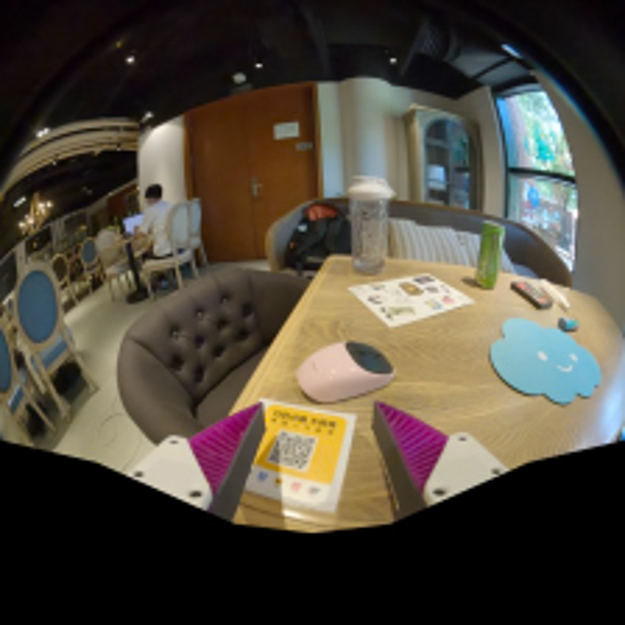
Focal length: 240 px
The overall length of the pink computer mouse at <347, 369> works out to 98mm.
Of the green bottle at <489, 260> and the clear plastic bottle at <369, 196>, the clear plastic bottle is taller.
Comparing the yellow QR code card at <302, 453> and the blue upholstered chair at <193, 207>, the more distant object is the blue upholstered chair.
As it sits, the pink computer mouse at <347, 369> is 35mm tall.
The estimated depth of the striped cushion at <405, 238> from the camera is 1184mm.
